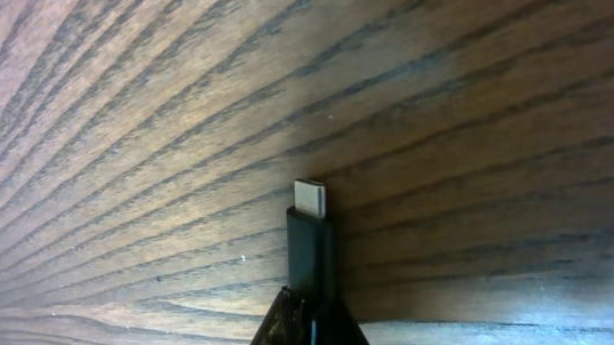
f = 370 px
Which would the camera see as farther away: the spot at pixel (15, 63) or the spot at pixel (423, 120)?
Answer:
spot at pixel (15, 63)
Between the spot at pixel (310, 333) and the spot at pixel (22, 310), which is nearer the lens?
Answer:
spot at pixel (310, 333)
Straight-line distance, the spot at pixel (22, 310) to the spot at pixel (534, 321) in millimetres? Number only.
Answer:
231
For the log: distance between the spot at pixel (310, 333) and the spot at pixel (15, 63) in millimetres? Number only.
Answer:
114
What's the camera depth reading for the spot at pixel (540, 269) in millimetres? Number only.
Answer:
69
Give me the range from the camera to the spot at pixel (47, 270). (in millimetres) Number only.
Answer:
162
At what distance from the camera does the spot at pixel (534, 321) appear in millimetres? Number only.
Answer:
74
